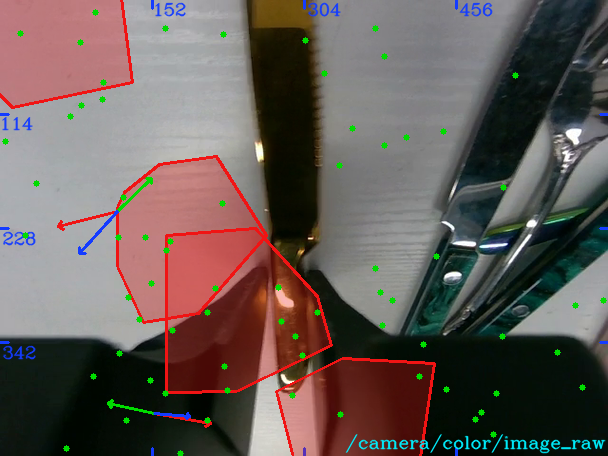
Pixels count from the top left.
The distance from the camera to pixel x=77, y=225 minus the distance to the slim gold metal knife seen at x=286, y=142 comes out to 2.4 cm.
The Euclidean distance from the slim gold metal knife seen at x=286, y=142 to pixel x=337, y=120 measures 1.6 cm.
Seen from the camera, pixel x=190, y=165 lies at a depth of 11.9 cm.
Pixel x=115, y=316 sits 16.7 cm from the camera.
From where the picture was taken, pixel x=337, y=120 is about 10.9 cm away.
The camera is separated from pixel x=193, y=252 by 14.2 cm.
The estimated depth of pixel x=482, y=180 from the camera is 11.7 cm.
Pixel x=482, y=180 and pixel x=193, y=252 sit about 10.4 cm from each other.
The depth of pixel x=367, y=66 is 9.9 cm.
